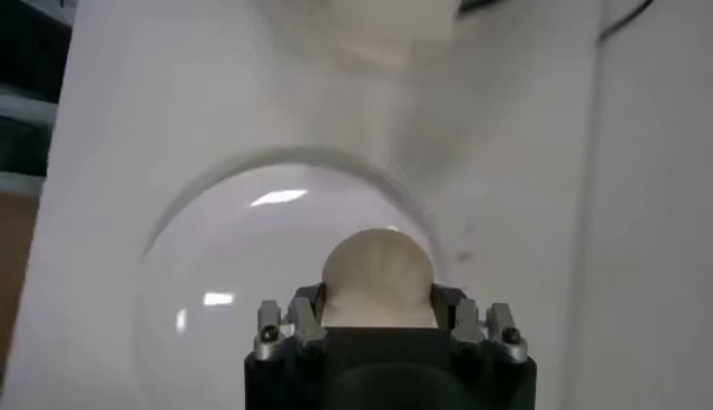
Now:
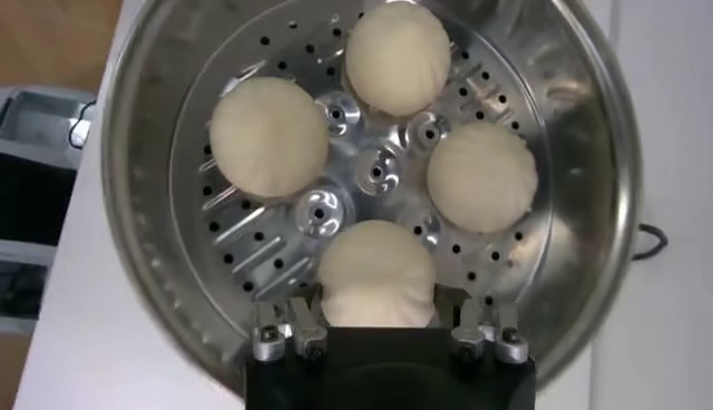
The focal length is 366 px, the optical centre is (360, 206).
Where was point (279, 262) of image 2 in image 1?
out of view
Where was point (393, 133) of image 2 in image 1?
out of view
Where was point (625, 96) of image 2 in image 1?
out of view
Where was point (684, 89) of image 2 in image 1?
out of view
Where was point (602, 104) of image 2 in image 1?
out of view
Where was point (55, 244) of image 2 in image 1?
[55, 102]
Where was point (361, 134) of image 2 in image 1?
out of view
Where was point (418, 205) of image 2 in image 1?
out of view
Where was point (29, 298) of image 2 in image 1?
[31, 154]
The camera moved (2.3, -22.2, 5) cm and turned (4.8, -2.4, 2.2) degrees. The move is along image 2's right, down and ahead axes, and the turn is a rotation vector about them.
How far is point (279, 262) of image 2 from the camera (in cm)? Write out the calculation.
Match in image 1: out of view, so can't triangulate
Depth by eye: about 25.0 cm
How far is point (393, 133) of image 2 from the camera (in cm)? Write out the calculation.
Match in image 1: out of view, so can't triangulate
Depth by eye: about 26.7 cm
